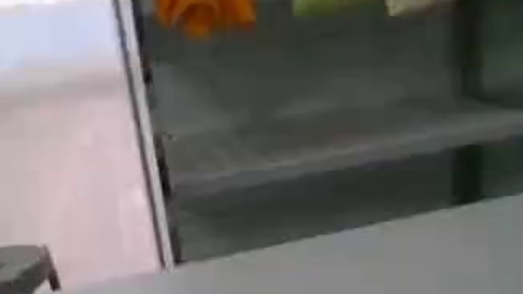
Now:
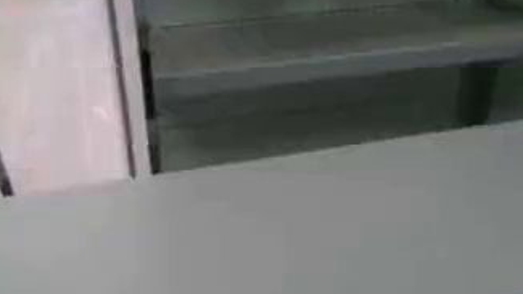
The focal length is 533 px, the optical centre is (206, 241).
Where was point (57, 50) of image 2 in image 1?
[94, 159]
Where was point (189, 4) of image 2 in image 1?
[203, 115]
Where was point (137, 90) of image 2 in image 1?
[158, 195]
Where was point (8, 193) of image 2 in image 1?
[56, 286]
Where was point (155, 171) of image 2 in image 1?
[178, 261]
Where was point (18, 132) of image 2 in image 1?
[63, 229]
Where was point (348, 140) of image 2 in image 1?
[354, 219]
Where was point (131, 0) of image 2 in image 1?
[150, 128]
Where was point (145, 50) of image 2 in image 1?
[161, 159]
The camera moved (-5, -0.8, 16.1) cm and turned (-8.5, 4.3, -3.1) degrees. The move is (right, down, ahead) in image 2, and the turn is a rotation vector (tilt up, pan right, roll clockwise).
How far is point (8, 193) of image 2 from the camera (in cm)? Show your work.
Match in image 1: (56, 286)
Lens distortion: small
Corrected for the turn = (56, 286) rotated by (8.5, -4.3, 3.1) degrees = (12, 197)
Parallax in x = 12 − 8 = 4 px, too small to triangulate
Depth by eye ≈ 143.3 cm
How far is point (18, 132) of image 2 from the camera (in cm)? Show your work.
Match in image 1: (63, 229)
Lens distortion: small
Corrected for the turn = (63, 229) rotated by (8.5, -4.3, 3.1) degrees = (20, 139)
Parallax in y = 139 − 132 = 7 px, too small to triangulate
Depth by eye ≈ 147.6 cm
